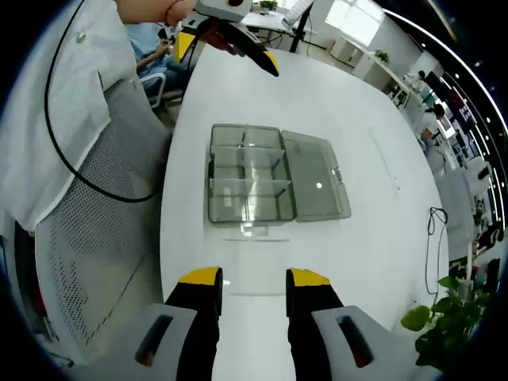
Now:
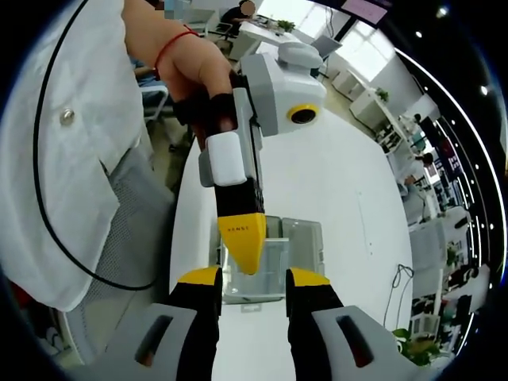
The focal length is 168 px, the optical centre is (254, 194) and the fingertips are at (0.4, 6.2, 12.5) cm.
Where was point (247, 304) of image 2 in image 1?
[252, 226]
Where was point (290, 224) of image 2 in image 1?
[294, 142]
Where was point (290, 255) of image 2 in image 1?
[300, 172]
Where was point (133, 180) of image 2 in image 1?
[125, 108]
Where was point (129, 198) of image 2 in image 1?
[120, 123]
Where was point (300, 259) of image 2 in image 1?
[313, 176]
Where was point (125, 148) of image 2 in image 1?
[118, 75]
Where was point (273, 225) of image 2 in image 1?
[272, 137]
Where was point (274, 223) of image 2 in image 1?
[273, 135]
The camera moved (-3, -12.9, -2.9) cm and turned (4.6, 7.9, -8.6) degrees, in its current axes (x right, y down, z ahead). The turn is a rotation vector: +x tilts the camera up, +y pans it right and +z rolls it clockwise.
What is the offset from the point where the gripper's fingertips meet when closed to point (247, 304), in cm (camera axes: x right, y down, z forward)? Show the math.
In image 1: (252, 226)
Lens distortion: too large to triangulate
Depth: about 23.1 cm
Right of the camera: about -1.2 cm
Down from the camera: about 17.8 cm
From the fingertips = (right, down, depth) - fingertips = (-1.2, 17.8, 23.1) - (0.4, 6.2, 12.5) = (-1.6, 11.6, 10.6) cm
Between the fingers? no
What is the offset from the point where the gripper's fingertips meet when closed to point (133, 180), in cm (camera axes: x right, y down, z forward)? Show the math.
In image 1: (125, 108)
Lens distortion: too large to triangulate
Depth: about 18.1 cm
Right of the camera: about -16.0 cm
Down from the camera: about -1.8 cm
From the fingertips = (right, down, depth) - fingertips = (-16.0, -1.8, 18.1) - (0.4, 6.2, 12.5) = (-16.4, -8.0, 5.6) cm
Between the fingers? no
